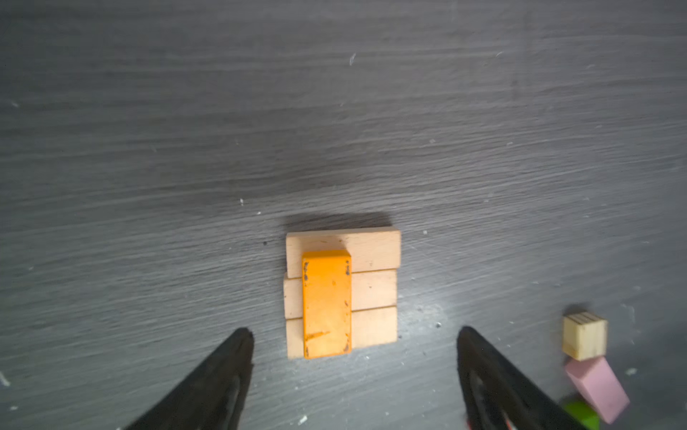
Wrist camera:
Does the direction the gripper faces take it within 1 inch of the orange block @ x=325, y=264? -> Yes
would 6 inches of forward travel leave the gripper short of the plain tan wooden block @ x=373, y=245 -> No
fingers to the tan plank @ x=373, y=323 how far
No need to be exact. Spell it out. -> Three inches
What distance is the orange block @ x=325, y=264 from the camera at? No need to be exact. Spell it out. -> Five inches
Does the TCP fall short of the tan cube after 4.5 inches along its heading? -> No
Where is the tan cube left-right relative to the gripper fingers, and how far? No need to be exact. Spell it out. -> Right by eight inches
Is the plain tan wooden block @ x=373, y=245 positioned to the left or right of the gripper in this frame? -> Right
